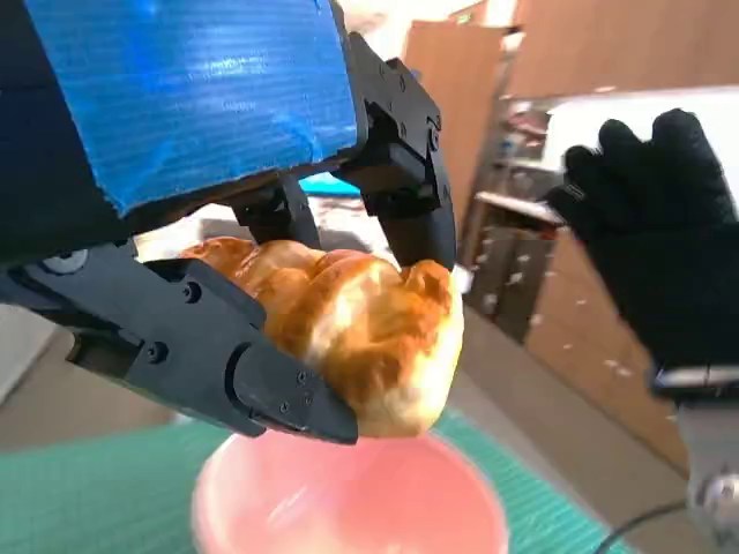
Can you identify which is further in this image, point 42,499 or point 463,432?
point 463,432

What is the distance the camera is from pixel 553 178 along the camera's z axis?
8.825 feet

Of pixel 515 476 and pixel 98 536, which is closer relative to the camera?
pixel 98 536

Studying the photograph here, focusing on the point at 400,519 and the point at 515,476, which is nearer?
the point at 400,519

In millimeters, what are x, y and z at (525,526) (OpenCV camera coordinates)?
(151, 237, 430)

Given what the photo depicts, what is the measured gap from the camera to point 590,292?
2.262m

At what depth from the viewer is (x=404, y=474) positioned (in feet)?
1.235

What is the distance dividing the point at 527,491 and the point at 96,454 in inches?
17.08

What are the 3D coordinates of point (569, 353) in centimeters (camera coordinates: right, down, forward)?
(104.3, 38.2, 233.1)

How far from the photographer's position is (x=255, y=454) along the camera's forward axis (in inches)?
13.85

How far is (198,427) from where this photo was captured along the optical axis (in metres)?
0.485

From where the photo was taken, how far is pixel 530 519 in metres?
0.440

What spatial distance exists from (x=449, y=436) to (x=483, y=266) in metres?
2.646

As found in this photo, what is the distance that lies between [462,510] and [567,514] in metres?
0.198

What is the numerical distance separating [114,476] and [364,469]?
22.1 centimetres

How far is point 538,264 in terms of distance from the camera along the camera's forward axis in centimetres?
265.5

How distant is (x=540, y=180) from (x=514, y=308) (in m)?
0.807

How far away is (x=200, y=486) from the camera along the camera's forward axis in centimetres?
29.0

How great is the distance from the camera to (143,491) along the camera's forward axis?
1.270ft

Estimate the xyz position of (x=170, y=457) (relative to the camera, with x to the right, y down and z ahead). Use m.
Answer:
(-0.190, 0.171, 0.433)

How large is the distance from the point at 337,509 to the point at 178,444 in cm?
18.0
